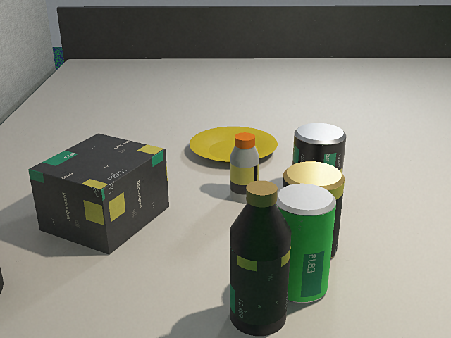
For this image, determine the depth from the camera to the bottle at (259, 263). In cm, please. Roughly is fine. Its depth is about 52cm.
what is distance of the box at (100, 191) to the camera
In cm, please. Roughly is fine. The camera is 65cm from the box at (100, 191).
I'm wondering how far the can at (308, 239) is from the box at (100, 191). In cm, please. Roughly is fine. Around 26cm.
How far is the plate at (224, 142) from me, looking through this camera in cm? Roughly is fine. Roughly 100cm from the viewpoint.
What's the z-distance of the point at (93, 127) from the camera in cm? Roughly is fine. Close to 108cm.
